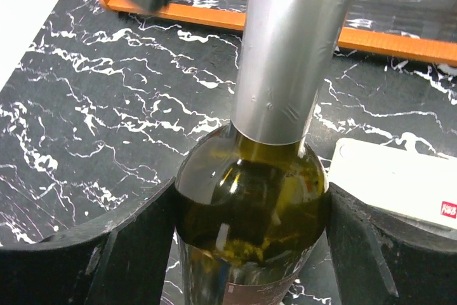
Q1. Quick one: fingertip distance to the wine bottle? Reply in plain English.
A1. Straight-line range from the fingertips to the wine bottle: 4.9 cm.

